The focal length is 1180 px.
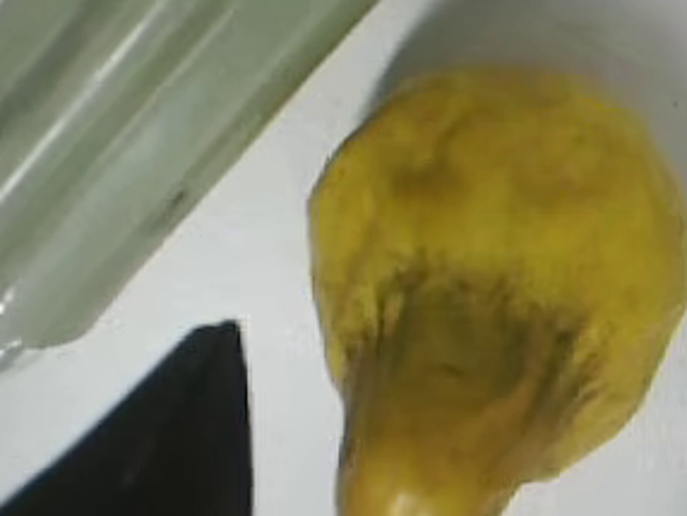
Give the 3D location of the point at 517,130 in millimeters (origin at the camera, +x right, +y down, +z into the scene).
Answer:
(28, -21, 191)

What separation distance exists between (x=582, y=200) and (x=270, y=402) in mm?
104

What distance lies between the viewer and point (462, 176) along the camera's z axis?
0.188 m

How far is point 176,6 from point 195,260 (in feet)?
0.285

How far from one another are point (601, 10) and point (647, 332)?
0.229ft

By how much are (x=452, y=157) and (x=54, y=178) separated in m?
0.062

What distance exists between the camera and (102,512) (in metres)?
0.087

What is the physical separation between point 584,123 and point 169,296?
0.350 feet

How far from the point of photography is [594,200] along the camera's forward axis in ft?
0.612

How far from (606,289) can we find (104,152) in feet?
0.267

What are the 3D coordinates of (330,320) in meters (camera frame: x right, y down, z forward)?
(-0.002, 0.010, 0.200)

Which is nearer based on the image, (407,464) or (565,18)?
(407,464)

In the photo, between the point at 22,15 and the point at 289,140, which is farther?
the point at 289,140

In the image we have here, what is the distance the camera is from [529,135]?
0.623 ft

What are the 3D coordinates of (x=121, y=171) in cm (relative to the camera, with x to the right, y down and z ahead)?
(-3.4, -1.4, 19.0)

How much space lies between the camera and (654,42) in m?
0.225

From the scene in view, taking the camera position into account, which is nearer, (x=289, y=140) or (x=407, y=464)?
(x=407, y=464)

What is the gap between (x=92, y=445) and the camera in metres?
0.096

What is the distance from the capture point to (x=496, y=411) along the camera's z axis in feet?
0.561

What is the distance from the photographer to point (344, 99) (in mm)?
239

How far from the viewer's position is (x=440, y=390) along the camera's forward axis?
171 mm
